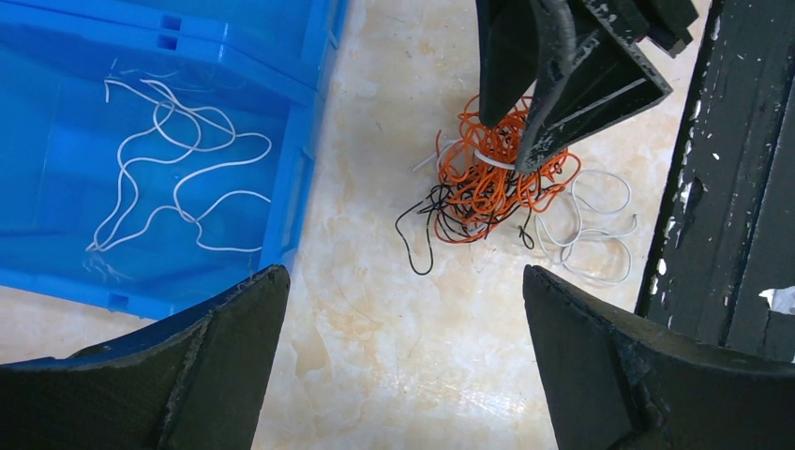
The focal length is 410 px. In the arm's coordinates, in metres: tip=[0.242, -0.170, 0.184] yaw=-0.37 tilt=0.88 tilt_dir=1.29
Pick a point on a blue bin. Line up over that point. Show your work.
Blue bin: pixel (147, 278)
Where the gripper would land: (427, 250)
Error right in the picture ~ -0.169 m
Error up in the picture ~ -0.013 m
Picture right, in the arm's axes = (cos(yaw), sin(yaw)) = (cos(-0.37), sin(-0.37)) = (0.932, -0.362)
Picture up, in the arm's axes = (-sin(yaw), cos(yaw)) = (0.362, 0.932)
Move = error right * picture right + error up * picture up = -0.169 * (0.932, -0.362) + (-0.013) * (0.362, 0.932) = (-0.162, 0.049) m
Goal = tip + move = (0.242, -0.170) + (-0.162, 0.049) = (0.080, -0.121) m
Length of the move = sqrt((-0.162)**2 + 0.049**2) = 0.169 m
Already lined up (within 0.02 m)? 0.169 >= 0.02, so no
